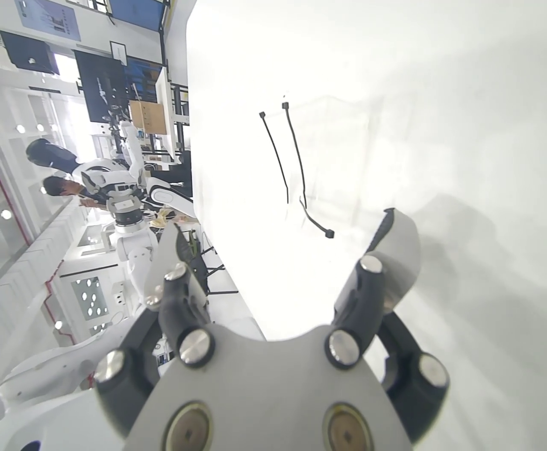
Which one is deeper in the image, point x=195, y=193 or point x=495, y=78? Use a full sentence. Of point x=495, y=78 and point x=195, y=193, the more remote from the camera is point x=195, y=193.
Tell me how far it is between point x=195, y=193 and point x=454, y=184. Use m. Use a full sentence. Measured point to point, point x=195, y=193 and point x=454, y=184 are 0.703 metres apart.
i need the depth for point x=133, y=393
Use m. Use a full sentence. The camera sees point x=133, y=393 at a depth of 0.056 metres.
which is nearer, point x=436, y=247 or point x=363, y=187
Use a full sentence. Between point x=436, y=247 and point x=363, y=187, the one that comes first in depth is point x=436, y=247.
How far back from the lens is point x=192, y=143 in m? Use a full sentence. Looking through the camera, point x=192, y=143 is about 0.620 metres away.
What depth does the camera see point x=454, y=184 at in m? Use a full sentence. From where the picture was taken, point x=454, y=184 is about 0.103 metres away.
